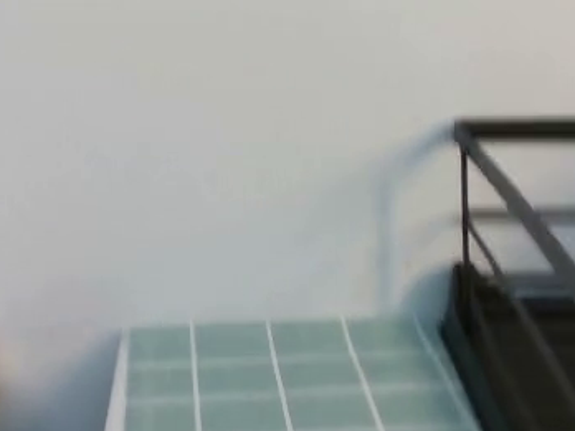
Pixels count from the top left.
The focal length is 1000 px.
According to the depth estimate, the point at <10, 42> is 54.8 centimeters from the camera.
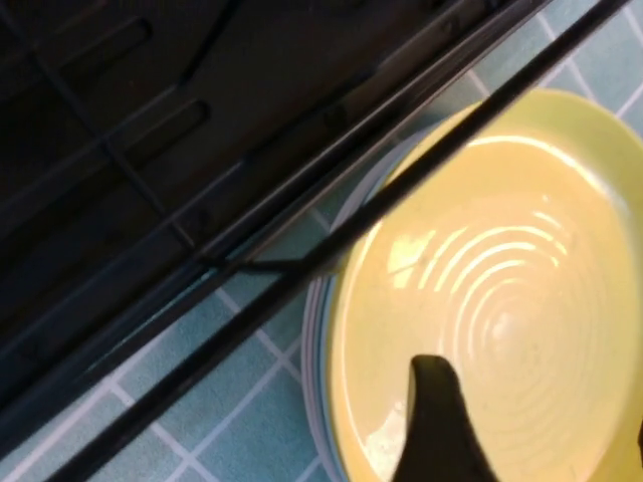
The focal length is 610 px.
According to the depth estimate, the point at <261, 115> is 23.3 centimeters from the camera.
